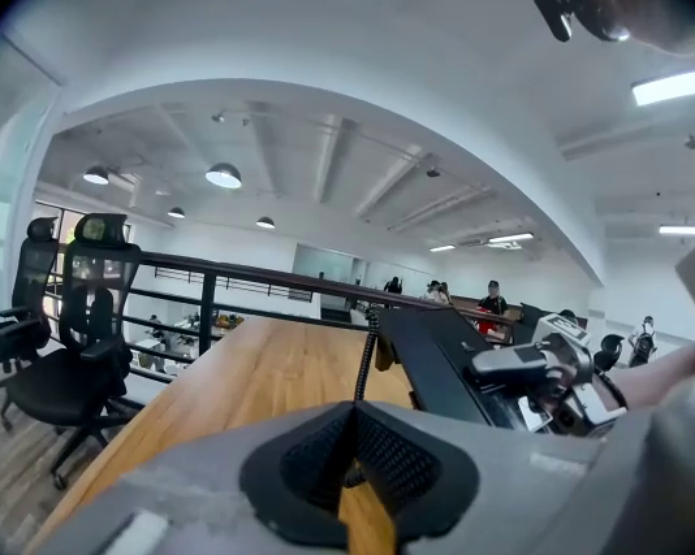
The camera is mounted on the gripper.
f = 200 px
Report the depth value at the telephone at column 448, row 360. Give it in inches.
About 7.1 inches
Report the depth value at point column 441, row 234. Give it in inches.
About 263.7 inches
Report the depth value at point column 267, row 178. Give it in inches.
About 206.5 inches
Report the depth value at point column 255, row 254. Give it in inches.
About 257.1 inches
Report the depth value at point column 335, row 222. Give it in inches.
About 277.6 inches
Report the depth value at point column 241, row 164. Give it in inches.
About 182.2 inches
